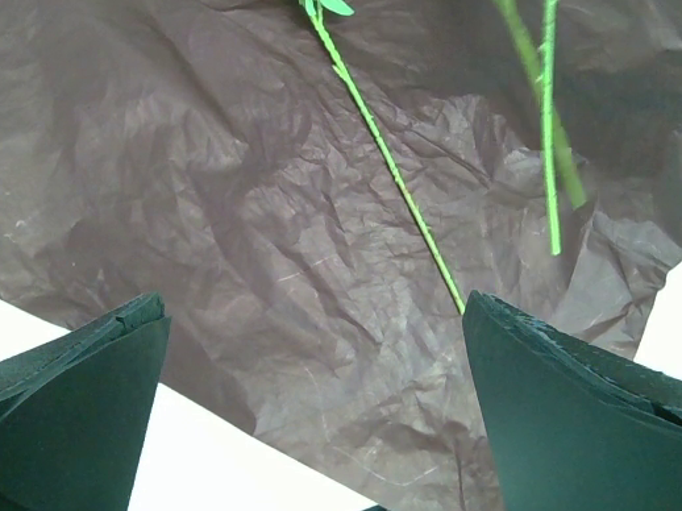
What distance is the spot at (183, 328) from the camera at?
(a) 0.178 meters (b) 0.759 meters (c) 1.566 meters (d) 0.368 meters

d

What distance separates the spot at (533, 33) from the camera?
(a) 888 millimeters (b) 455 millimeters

b

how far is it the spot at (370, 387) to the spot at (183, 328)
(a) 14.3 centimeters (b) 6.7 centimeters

a

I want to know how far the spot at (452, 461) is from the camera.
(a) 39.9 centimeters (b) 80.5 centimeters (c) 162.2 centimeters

a

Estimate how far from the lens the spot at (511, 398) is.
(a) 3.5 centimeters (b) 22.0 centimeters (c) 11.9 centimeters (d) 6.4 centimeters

c

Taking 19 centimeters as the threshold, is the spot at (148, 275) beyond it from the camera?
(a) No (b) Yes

b

